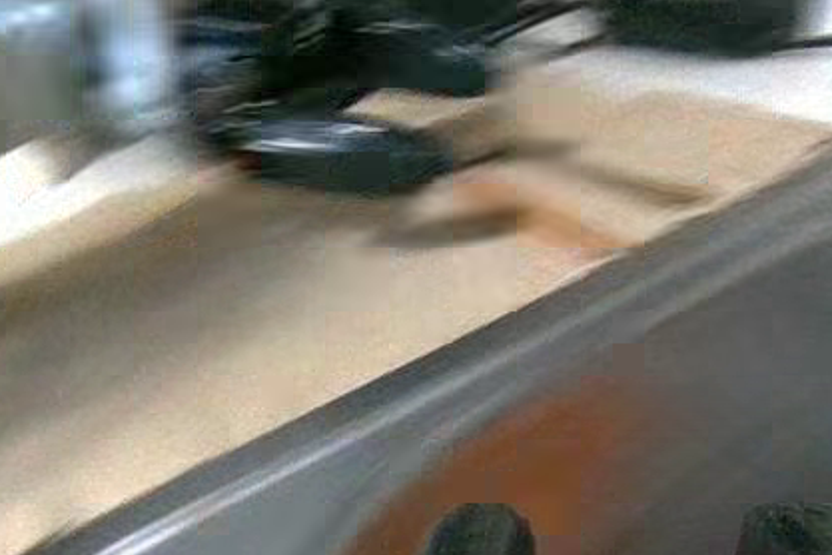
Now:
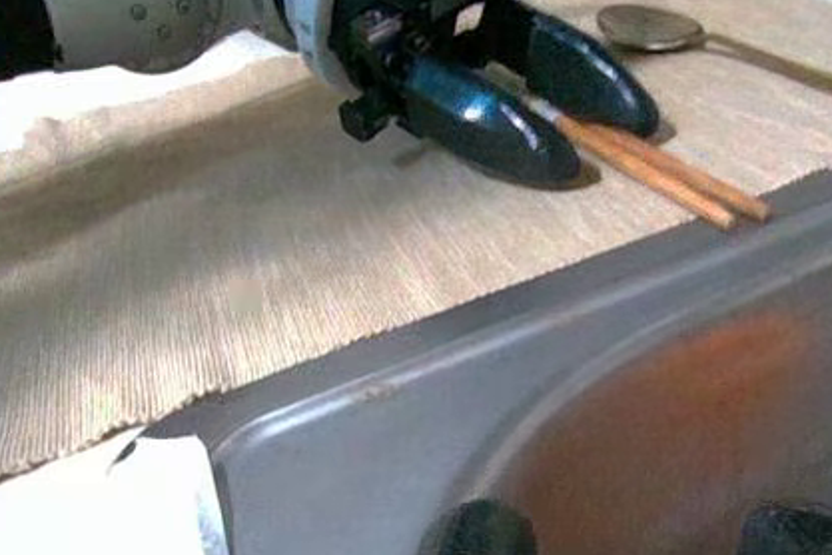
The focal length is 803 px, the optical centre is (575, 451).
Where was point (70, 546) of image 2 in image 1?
out of view
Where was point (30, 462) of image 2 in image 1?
out of view
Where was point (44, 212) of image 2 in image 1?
out of view
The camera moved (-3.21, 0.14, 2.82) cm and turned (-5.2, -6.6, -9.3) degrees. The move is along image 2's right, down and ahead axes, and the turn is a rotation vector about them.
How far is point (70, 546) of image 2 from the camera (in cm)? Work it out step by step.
Match in image 1: out of view, so can't triangulate
Depth by eye ≈ 16.7 cm
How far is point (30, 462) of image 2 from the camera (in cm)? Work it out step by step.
Match in image 1: out of view, so can't triangulate
Depth by eye ≈ 19.5 cm
